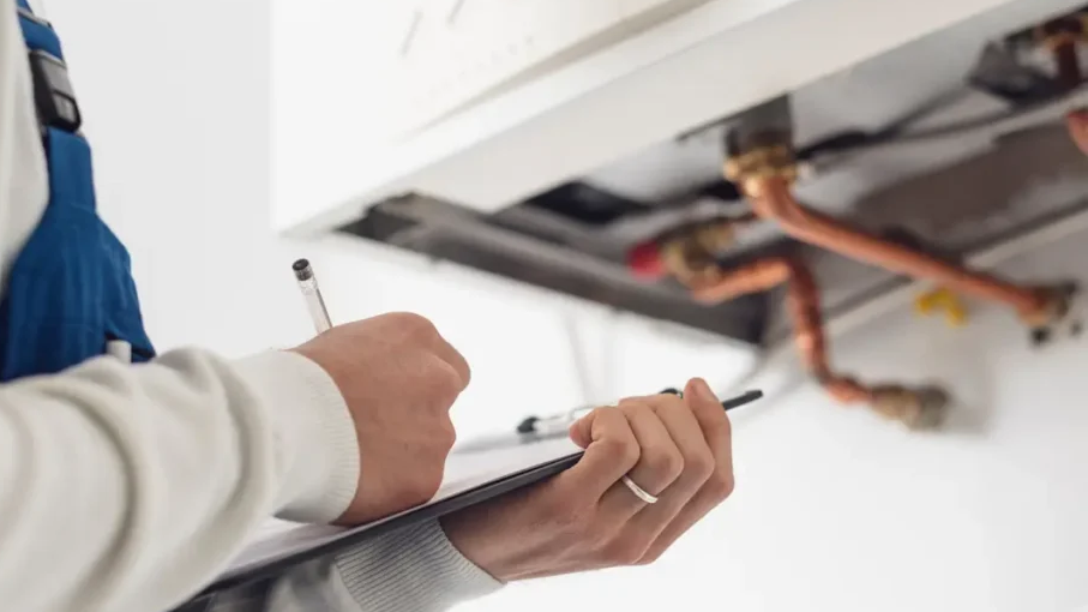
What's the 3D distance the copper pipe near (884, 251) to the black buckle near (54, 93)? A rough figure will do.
72 cm
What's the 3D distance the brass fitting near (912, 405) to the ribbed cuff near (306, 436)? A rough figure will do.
81 cm
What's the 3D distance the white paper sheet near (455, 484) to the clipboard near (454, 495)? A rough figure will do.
9 cm
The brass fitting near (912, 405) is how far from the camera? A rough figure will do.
148 cm
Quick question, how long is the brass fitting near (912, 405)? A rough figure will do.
6 cm
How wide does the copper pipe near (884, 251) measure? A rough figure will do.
2 cm
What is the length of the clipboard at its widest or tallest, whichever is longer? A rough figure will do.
29 cm
